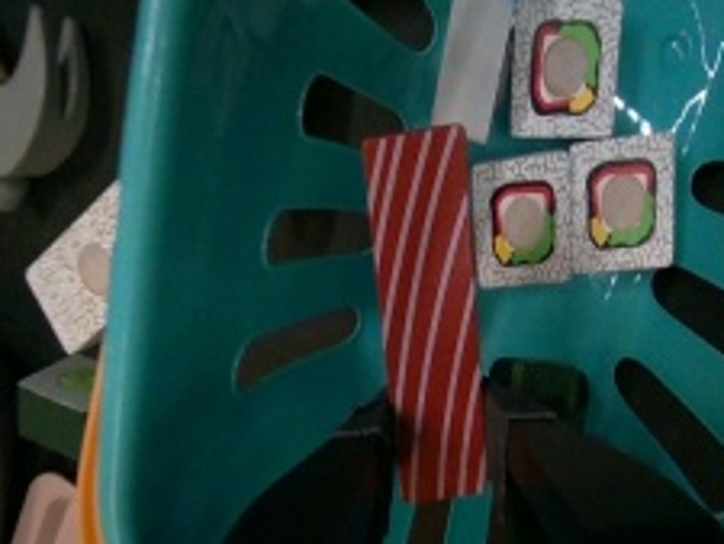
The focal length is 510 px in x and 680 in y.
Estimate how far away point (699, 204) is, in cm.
18.4
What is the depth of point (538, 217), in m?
0.179
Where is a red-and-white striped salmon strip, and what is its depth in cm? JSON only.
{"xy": [429, 313], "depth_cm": 12.7}
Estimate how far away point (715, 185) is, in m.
0.190
